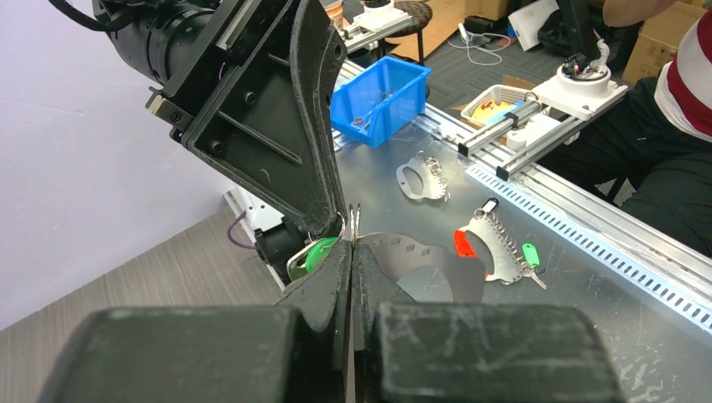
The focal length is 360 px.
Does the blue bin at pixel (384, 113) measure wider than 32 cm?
no
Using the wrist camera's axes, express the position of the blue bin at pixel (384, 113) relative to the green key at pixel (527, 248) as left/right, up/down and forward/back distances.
23.9 cm to the left, then 29.3 cm up, then 22.1 cm forward
